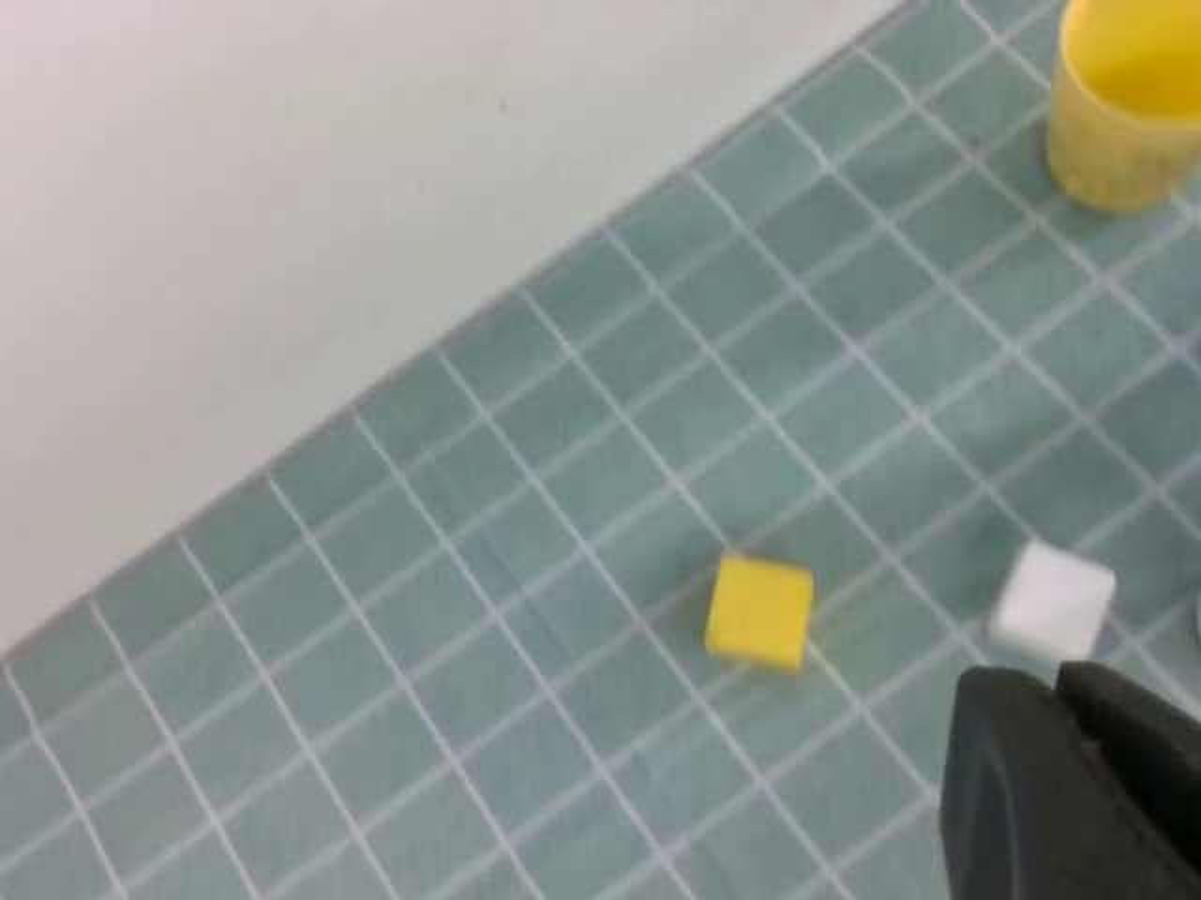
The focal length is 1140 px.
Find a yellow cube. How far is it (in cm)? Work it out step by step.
Position in the image: (760, 604)
Edges: (750, 659), (770, 563)
Span in pixels = sqrt((770 - 750)^2 + (659 - 563)^2) = 98 px
True span ≈ 3.7 cm
Distance = focal length * true span / span in pixels = 1140 * 3.7 / 98 = 43.0 cm
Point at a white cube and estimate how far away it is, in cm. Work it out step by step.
Position in the image: (1057, 595)
Edges: (1034, 655), (1070, 556)
Span in pixels = sqrt((1070 - 1034)^2 + (655 - 556)^2) = 105 px
True span ≈ 3.9 cm
Distance = focal length * true span / span in pixels = 1140 * 3.9 / 105 = 42.3 cm
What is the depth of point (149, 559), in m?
0.527
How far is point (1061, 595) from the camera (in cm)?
42.1
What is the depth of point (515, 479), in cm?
50.8
